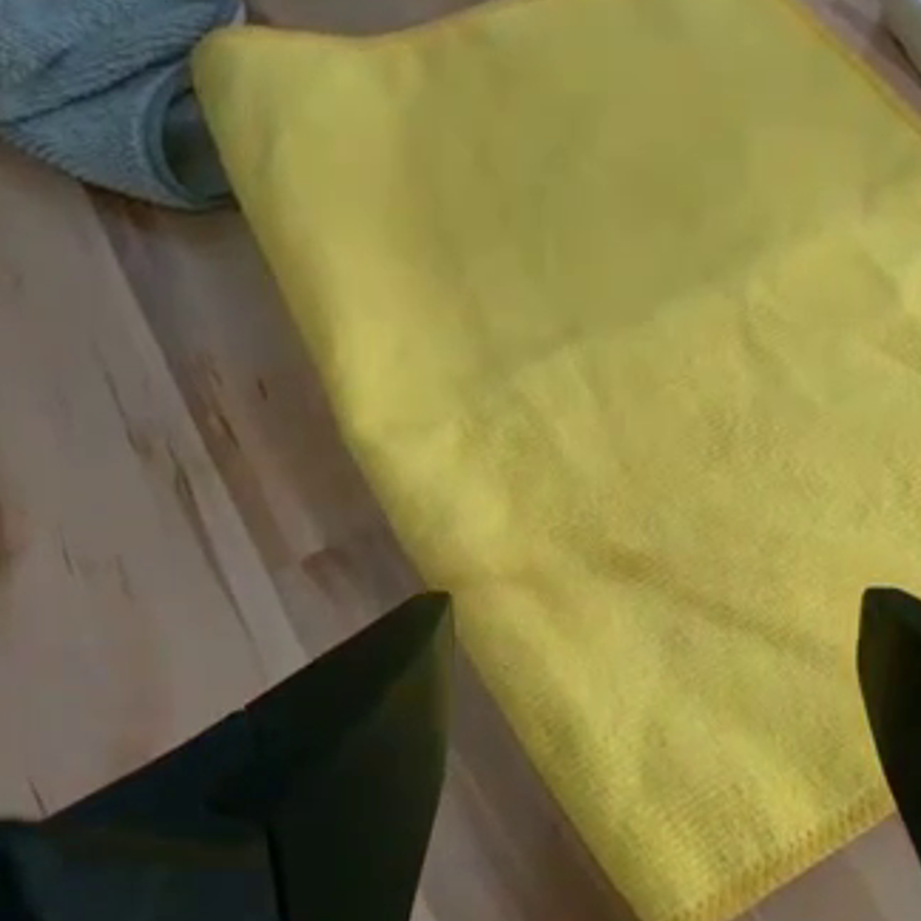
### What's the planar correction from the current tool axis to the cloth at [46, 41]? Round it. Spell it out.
Nineteen centimetres left / eight centimetres up

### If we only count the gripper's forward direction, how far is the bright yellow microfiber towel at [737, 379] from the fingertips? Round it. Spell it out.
Seventeen centimetres

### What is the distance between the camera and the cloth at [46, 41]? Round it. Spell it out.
Thirty-one centimetres

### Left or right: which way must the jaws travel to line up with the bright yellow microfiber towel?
Right

